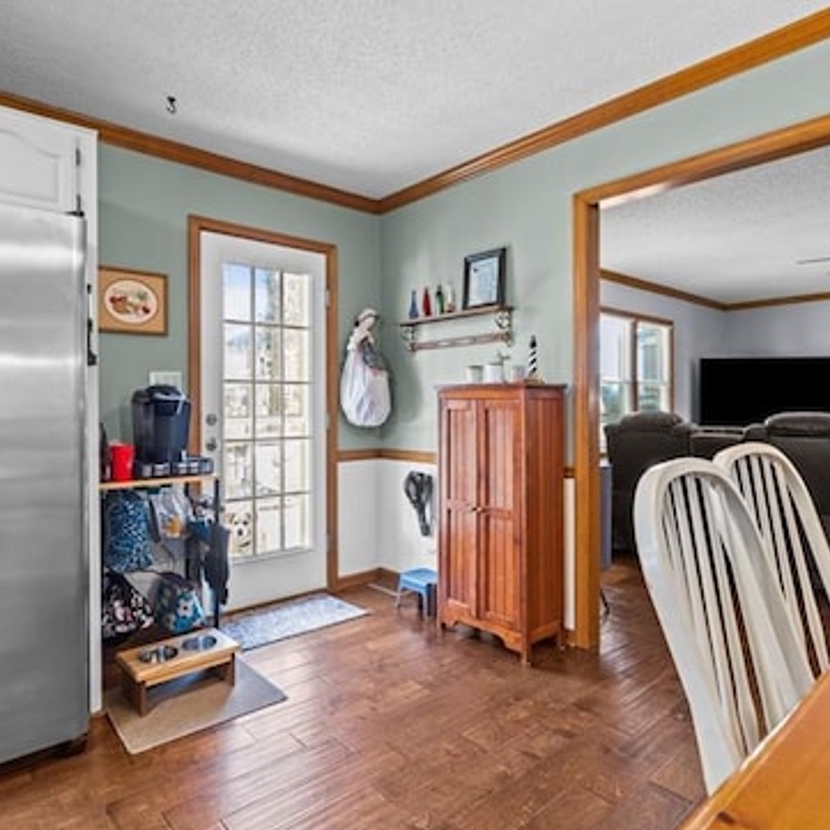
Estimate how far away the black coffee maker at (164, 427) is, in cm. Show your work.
Opposite edges: (160, 384), (161, 469)
Actual size ≈ 36.7 cm
Size in pixels = √((161 − 160)² + (469 − 384)²) = 85 px
Focal length ≈ 600 px
Depth = focal length × actual size / size in pixels = 600 × 36.7 / 85 = 259.1 cm
